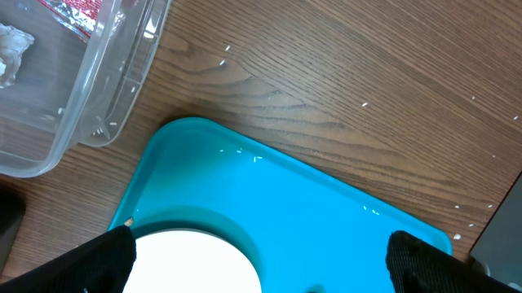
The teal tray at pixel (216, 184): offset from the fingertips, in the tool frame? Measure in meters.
0.049 m left, 0.090 m down and 0.169 m forward.
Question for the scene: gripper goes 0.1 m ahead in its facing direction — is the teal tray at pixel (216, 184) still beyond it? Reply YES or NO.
YES.
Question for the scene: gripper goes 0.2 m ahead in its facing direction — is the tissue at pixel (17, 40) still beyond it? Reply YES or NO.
NO.
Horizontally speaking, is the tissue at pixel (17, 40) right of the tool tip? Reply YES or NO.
NO.
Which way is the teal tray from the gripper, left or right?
Left.
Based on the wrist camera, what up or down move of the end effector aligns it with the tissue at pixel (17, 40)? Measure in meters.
0.056 m up.
